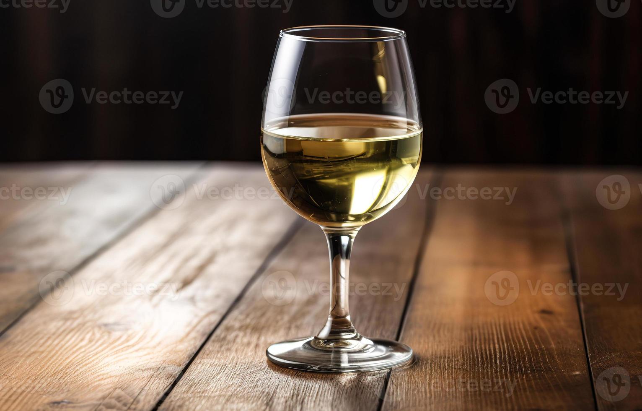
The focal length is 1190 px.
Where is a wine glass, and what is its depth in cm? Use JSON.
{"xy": [340, 162], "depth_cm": 58.9}
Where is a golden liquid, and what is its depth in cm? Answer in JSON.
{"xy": [341, 165], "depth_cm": 59.0}
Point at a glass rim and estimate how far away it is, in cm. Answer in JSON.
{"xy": [303, 29], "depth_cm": 61.3}
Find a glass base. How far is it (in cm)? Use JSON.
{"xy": [340, 355], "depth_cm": 61.2}
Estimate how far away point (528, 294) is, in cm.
72.2
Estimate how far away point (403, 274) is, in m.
0.763
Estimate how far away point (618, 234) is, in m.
0.847
